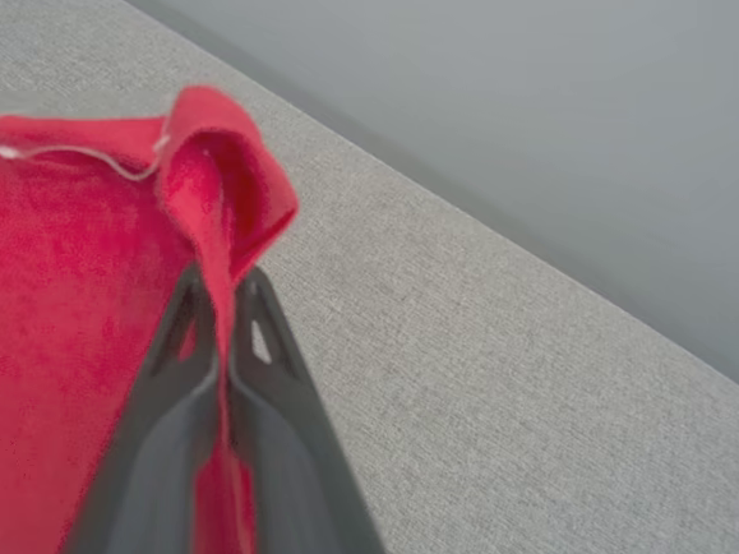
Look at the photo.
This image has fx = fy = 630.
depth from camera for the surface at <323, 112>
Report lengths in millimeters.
613
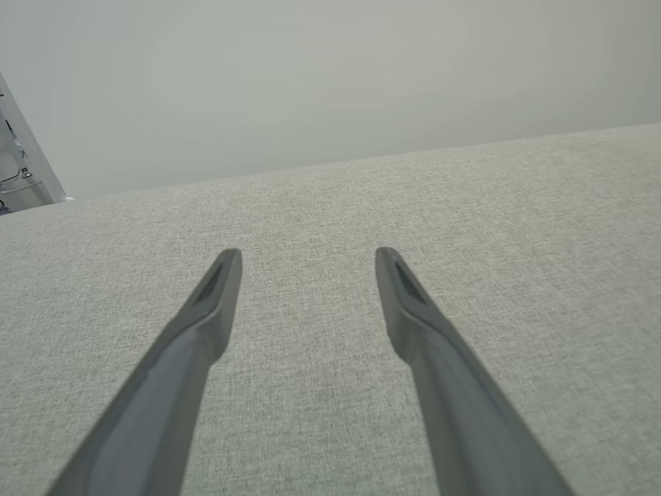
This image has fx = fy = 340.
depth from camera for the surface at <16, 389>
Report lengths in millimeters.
149
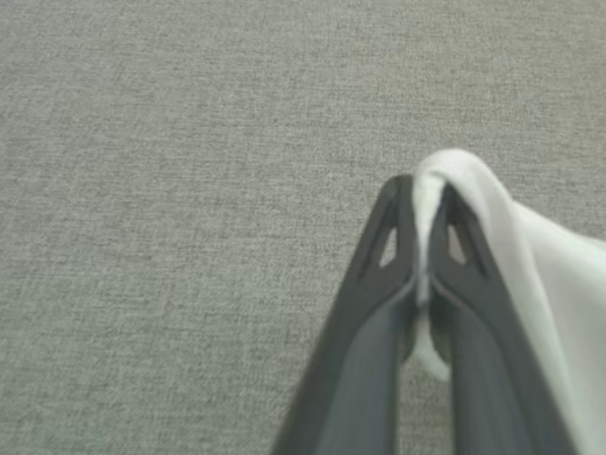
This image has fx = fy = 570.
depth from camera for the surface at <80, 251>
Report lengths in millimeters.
183
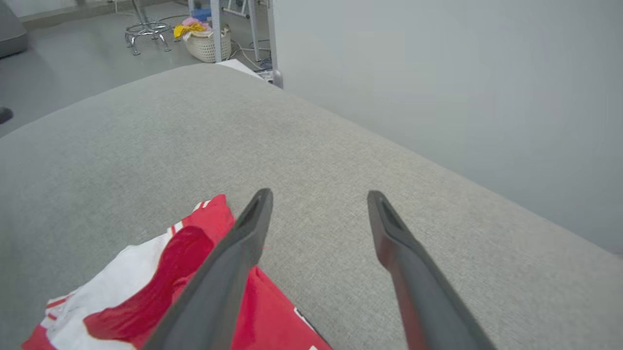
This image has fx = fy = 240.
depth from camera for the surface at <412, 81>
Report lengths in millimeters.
513
